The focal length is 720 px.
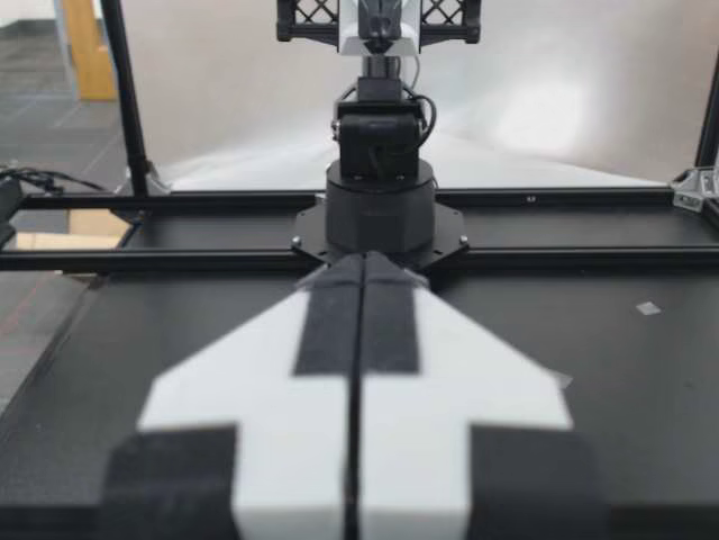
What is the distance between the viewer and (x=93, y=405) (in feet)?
2.038

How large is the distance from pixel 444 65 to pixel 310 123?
0.657 feet

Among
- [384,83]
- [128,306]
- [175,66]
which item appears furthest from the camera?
[175,66]

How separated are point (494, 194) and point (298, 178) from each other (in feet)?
0.918

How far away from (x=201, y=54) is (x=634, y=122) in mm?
606

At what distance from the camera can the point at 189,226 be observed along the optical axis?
95.1 cm

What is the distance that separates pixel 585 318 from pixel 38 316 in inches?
22.58

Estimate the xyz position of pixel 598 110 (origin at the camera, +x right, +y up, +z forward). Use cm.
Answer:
(34.1, 23.9, 100.7)

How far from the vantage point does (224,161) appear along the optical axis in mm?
1020

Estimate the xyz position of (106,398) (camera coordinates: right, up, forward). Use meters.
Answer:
(-0.220, -0.104, 0.629)

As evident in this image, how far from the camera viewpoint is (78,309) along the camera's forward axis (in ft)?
2.517

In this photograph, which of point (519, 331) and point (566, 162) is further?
point (566, 162)

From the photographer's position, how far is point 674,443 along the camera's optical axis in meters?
0.558

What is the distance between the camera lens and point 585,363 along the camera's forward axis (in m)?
0.653

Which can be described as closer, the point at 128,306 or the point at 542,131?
the point at 128,306

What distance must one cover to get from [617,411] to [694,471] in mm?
80

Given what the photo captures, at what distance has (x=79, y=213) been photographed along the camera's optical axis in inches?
39.79

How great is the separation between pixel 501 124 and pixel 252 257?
1.410 ft

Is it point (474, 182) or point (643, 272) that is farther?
point (474, 182)

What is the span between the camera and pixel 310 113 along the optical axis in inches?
38.74

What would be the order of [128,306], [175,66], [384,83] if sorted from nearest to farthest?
1. [384,83]
2. [128,306]
3. [175,66]

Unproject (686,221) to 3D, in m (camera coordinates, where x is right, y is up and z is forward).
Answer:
(0.429, 0.077, 0.928)

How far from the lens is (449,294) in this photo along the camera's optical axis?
0.772 meters
